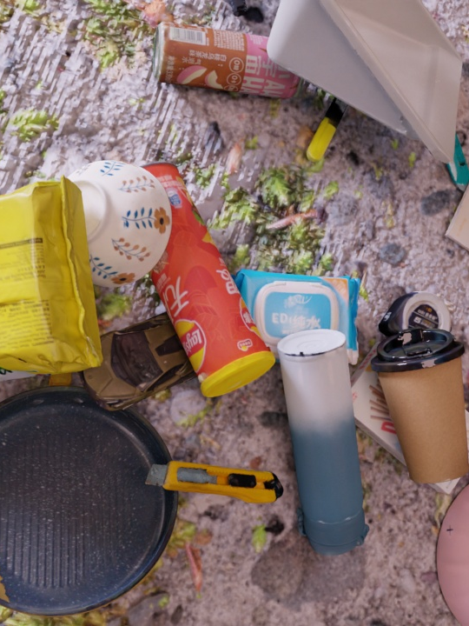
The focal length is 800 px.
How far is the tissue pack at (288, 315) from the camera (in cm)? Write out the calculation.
Opposite edges: (234, 280), (359, 289)
True span parallel to the image plane ~ 12.5 cm
Apparent span = sqrt((359 - 234)**2 + (289 - 280)**2) = 125 px
Distance = focal length * true span / apparent span = 800 * 12.5 / 125 = 80.0 cm
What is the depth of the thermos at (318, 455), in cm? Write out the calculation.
Opposite edges: (309, 329), (337, 555)
True span parallel to the image plane ~ 21.6 cm
Apparent span = sqrt((337 - 309)**2 + (555 - 329)**2) = 228 px
Distance = focal length * true span / apparent span = 800 * 21.6 / 228 = 75.8 cm
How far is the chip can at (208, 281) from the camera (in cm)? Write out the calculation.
Opposite edges: (143, 166), (251, 382)
True span parallel to the image plane ~ 22.2 cm
Apparent span = sqrt((251 - 143)**2 + (382 - 166)**2) = 241 px
Distance = focal length * true span / apparent span = 800 * 22.2 / 241 = 73.7 cm
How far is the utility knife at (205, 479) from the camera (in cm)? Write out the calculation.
Opposite edges: (147, 474), (282, 489)
True span parallel to the image plane ~ 12.6 cm
Apparent span = sqrt((282 - 147)**2 + (489 - 474)**2) = 136 px
Distance = focal length * true span / apparent span = 800 * 12.6 / 136 = 74.1 cm
